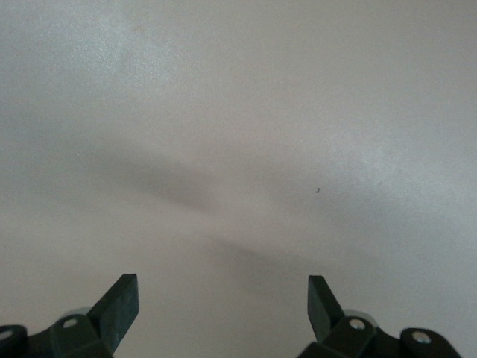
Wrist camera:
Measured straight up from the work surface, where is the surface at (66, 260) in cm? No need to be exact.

It's 0 cm up.

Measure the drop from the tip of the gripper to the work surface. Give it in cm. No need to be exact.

The drop is 9 cm.

